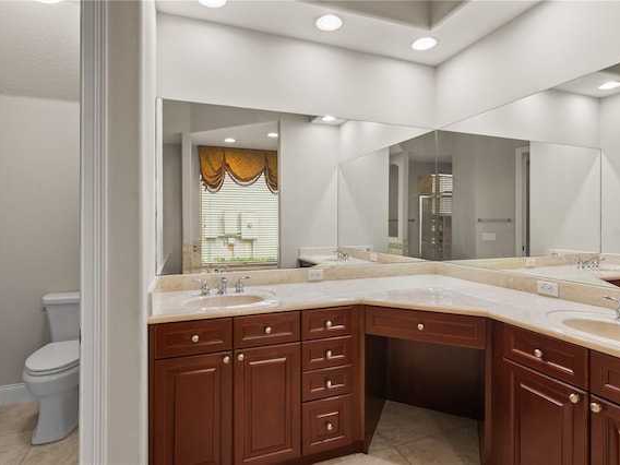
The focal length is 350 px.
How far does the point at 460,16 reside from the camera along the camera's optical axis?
7.34 ft

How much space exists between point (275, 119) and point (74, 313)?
1.77 meters

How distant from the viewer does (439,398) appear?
2.50 m

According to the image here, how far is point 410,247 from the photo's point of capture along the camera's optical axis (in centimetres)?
280

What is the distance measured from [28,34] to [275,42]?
1.38m

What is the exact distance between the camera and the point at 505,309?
5.83 ft

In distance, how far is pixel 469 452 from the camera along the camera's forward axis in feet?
6.67

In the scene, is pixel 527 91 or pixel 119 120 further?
pixel 527 91

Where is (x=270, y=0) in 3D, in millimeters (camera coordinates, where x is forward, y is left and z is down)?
(2068, 237, -1374)

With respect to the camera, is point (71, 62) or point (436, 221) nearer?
point (71, 62)

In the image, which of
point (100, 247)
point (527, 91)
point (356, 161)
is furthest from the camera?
point (356, 161)

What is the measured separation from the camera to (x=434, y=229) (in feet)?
9.14

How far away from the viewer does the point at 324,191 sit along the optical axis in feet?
8.37

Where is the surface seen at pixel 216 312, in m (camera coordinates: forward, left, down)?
(1.65, 0.44, 0.38)

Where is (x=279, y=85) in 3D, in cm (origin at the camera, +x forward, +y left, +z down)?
(241, 21, -101)

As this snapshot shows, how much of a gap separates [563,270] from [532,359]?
73 centimetres

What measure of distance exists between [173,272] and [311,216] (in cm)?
100

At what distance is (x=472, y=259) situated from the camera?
2.60 m

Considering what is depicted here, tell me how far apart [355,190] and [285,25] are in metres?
1.21

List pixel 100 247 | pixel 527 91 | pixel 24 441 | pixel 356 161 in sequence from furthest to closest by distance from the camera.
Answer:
pixel 356 161
pixel 527 91
pixel 24 441
pixel 100 247

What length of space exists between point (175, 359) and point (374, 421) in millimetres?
1381

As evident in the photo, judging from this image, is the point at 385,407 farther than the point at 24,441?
Yes

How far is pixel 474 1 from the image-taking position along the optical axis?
2.10 metres
